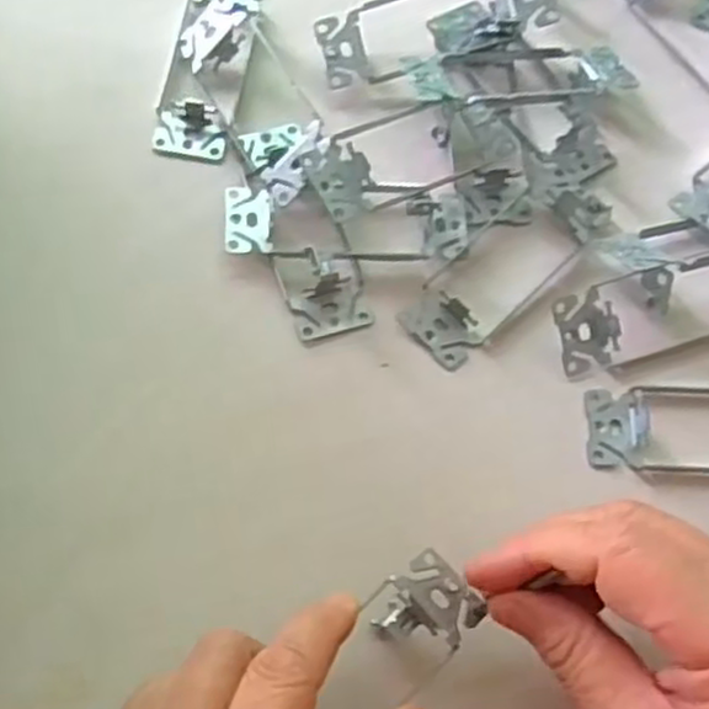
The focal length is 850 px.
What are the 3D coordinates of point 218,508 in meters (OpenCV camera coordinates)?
(-0.055, 0.062, 0.336)

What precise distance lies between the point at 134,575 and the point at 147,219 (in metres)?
0.158

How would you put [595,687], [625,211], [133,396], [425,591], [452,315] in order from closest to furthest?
[595,687]
[425,591]
[133,396]
[452,315]
[625,211]

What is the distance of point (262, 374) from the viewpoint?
14.17 inches

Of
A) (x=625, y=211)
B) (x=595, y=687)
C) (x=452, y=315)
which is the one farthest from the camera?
(x=625, y=211)

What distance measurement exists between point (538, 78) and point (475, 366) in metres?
0.151

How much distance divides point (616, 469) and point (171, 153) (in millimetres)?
237

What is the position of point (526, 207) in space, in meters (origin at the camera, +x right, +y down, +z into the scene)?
(0.073, -0.062, 0.409)

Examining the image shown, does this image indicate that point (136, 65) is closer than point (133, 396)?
No

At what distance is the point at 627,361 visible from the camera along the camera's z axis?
0.384 meters

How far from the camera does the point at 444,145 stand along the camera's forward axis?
1.370 feet

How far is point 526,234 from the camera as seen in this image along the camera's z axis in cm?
40.4

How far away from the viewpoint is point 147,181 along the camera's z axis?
0.389 m

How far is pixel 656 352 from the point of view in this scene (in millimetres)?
389

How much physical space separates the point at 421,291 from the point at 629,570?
162mm

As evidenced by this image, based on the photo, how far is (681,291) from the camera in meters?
0.413

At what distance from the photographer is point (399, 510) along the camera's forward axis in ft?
1.138

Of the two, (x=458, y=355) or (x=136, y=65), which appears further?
(x=136, y=65)

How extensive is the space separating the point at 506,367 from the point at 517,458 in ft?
0.130

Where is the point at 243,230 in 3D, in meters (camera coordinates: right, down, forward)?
(-0.050, -0.053, 0.380)

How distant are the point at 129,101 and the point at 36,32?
60mm

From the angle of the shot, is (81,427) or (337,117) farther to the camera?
(337,117)

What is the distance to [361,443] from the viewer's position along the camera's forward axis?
0.356 meters
